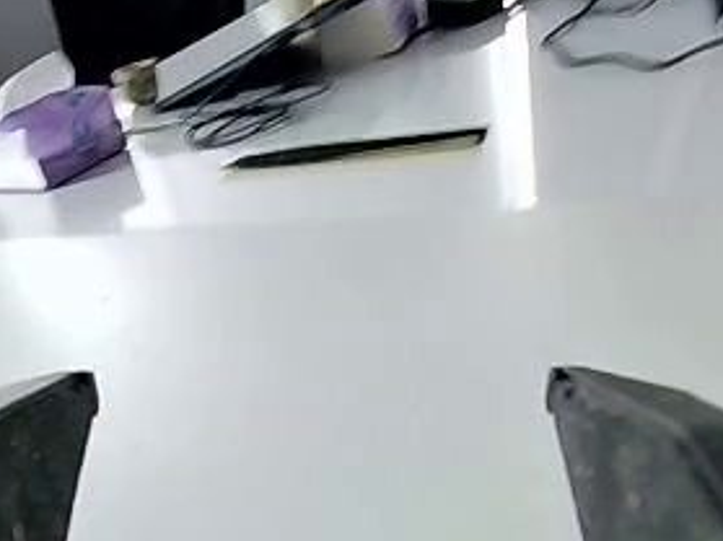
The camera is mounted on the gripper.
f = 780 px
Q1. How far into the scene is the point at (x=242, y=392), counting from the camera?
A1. 35.4 centimeters

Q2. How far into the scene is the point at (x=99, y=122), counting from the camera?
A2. 77.6 centimeters

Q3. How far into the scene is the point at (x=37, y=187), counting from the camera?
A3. 73.5 centimeters

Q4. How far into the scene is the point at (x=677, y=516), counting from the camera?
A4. 7.0 centimeters

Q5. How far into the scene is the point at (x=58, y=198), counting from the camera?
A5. 70.4 centimeters

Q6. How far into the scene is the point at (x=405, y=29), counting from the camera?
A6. 92.1 centimeters

